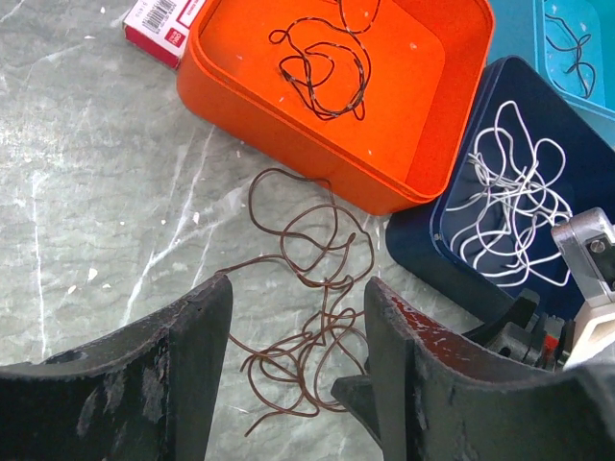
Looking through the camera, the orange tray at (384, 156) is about 32.7 centimeters away.
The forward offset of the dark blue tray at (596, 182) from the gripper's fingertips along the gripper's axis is 20.5 centimeters.
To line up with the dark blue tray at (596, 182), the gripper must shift right.
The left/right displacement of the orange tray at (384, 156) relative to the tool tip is 6.0 centimeters right.
